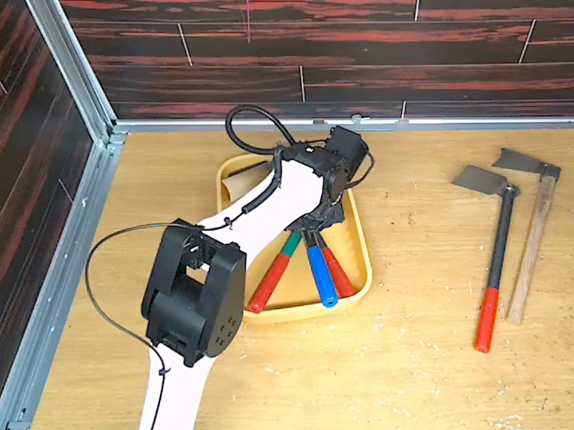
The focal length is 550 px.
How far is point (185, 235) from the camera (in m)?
0.564
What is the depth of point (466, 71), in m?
1.145
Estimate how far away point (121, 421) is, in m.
0.846
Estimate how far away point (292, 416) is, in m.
0.845
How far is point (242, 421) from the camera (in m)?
0.844
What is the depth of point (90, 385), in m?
0.863
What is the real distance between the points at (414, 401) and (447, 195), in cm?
42.1
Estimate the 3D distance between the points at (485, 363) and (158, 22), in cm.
85.2
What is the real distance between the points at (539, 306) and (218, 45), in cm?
77.7
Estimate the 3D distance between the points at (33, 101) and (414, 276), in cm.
75.5
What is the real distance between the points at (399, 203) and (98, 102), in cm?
69.0
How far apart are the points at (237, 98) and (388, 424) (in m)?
0.736
